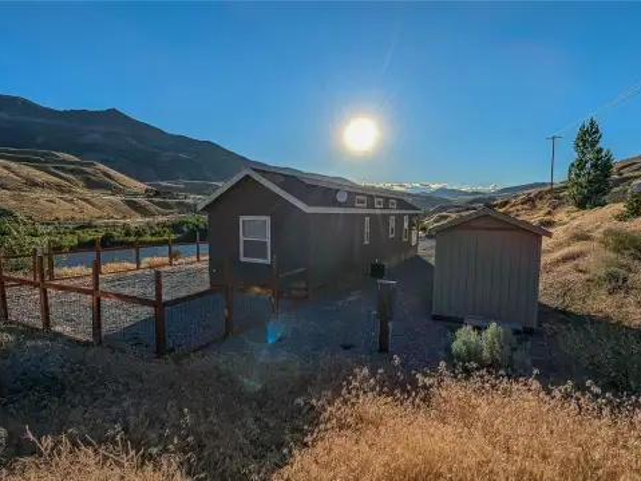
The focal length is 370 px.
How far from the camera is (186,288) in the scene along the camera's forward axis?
1241cm

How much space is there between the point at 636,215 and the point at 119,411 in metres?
24.6

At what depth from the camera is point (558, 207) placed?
151ft

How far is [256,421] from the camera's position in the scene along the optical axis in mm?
4459

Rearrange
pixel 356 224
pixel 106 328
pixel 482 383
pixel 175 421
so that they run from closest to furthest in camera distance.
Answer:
pixel 175 421, pixel 482 383, pixel 106 328, pixel 356 224

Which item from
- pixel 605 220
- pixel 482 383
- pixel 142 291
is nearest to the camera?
pixel 482 383

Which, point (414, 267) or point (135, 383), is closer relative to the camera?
point (135, 383)

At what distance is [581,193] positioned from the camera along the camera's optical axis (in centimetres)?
3803

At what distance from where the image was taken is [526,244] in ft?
27.2

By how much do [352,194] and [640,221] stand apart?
48.1 feet

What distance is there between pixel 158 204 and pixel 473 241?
206 feet

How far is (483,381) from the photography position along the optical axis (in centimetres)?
528

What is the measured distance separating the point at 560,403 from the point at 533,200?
59.5m

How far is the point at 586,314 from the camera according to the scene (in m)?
9.32

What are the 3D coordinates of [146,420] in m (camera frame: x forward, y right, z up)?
(4.17, -1.97, -2.03)

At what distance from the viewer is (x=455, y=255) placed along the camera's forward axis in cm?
896

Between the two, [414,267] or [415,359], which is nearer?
[415,359]

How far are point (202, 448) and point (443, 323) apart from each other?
21.9 feet

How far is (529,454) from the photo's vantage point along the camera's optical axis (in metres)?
3.22

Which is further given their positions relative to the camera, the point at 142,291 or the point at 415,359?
the point at 142,291

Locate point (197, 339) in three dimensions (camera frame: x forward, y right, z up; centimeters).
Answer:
(750, -250, -202)

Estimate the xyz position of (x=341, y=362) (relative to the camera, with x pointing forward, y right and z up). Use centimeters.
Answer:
(631, 36, -208)

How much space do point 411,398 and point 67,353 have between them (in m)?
5.46
